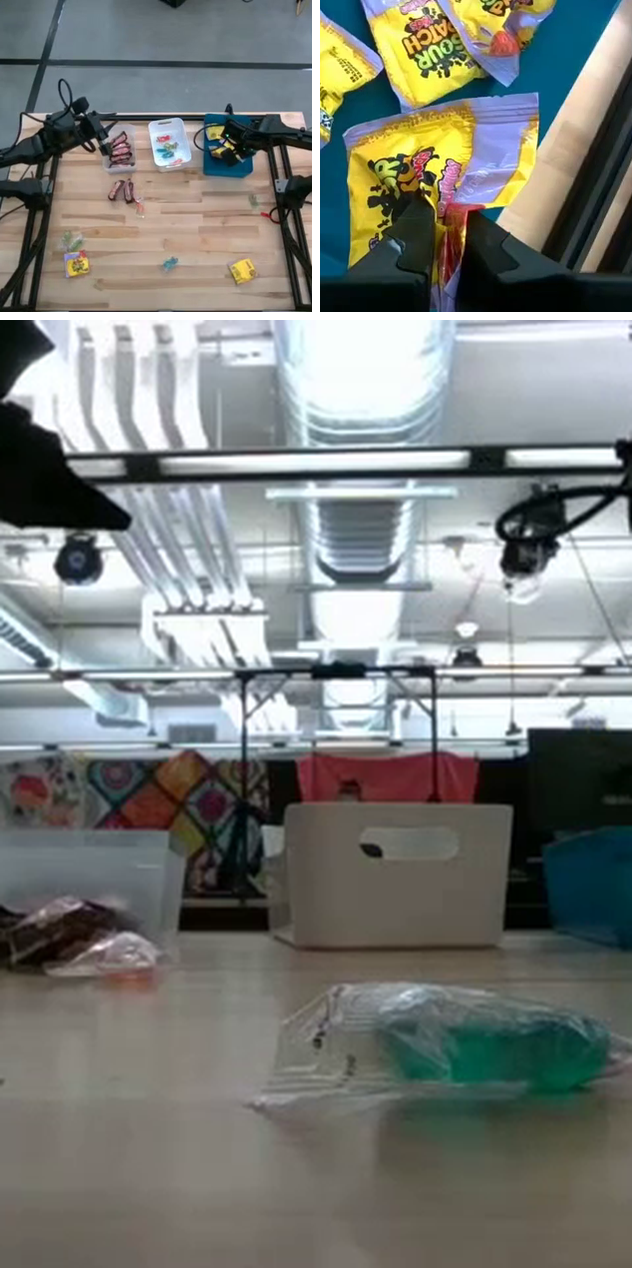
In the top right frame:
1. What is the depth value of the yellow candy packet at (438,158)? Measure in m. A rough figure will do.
Depth: 0.11 metres.
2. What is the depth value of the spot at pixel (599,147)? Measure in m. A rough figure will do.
Depth: 0.26 metres.
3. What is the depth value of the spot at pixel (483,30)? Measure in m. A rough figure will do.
Depth: 0.19 metres.
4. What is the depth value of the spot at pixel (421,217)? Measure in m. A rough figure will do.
Depth: 0.08 metres.
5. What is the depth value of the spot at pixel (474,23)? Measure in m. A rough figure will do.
Depth: 0.19 metres.
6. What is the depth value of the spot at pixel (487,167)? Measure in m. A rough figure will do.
Depth: 0.10 metres.
